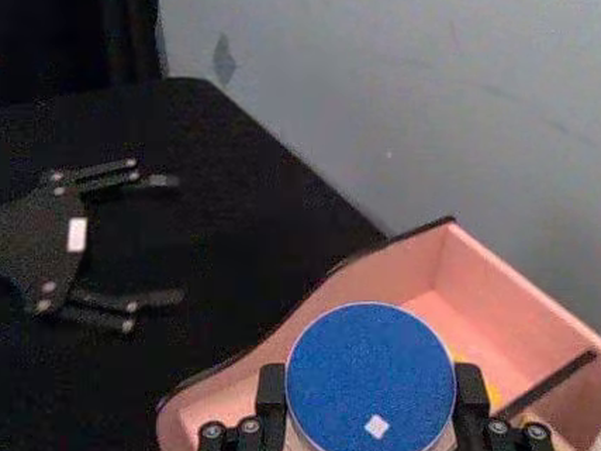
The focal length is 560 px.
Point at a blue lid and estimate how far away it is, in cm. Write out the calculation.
Pixel: (370, 386)
Edges: (286, 384), (455, 384)
Apparent size = 455 − 286 = 169 px
Physical size ≈ 4.6 cm
Distance from the camera = focal length × physical size / apparent size = 560 × 4.6 / 169 = 15.2 cm
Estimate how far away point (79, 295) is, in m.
0.285
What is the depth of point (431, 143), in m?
0.457
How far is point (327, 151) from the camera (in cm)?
59.7
